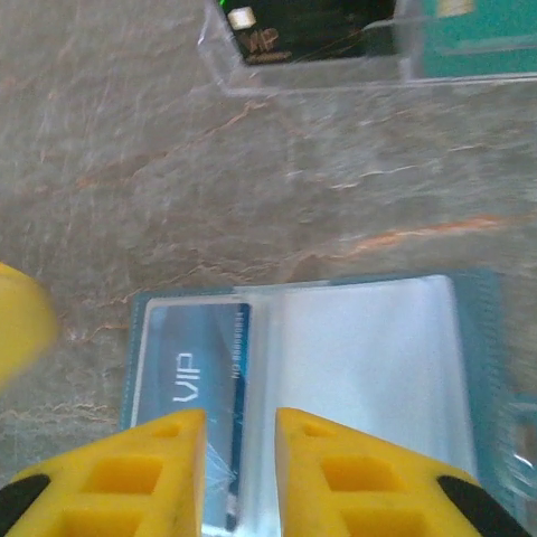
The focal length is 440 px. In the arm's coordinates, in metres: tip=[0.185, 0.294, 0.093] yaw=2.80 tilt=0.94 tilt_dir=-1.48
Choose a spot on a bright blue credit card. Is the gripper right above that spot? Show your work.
Bright blue credit card: pixel (195, 344)
Going straight down, the gripper lands at: (353, 430)
Error right in the image ≈ -0.064 m
Error up in the image ≈ 0.037 m
Image right, in the arm's axes = (cos(yaw), sin(yaw)) = (cos(2.80), sin(2.80)) = (-0.942, 0.335)
Image up, in the arm's axes = (-sin(yaw), cos(yaw)) = (-0.335, -0.942)
Move = error right × image right + error up × image up = -0.064 × (-0.942, 0.335) + 0.037 × (-0.335, -0.942) = (0.048, -0.056) m
Goal = tip + move = (0.185, 0.294) + (0.048, -0.056) = (0.233, 0.238) m
Length of the move = √(0.048² + (-0.056)²) = 0.074 m
Lined up (within 0.02 m)? 0.074 ≥ 0.02, so no
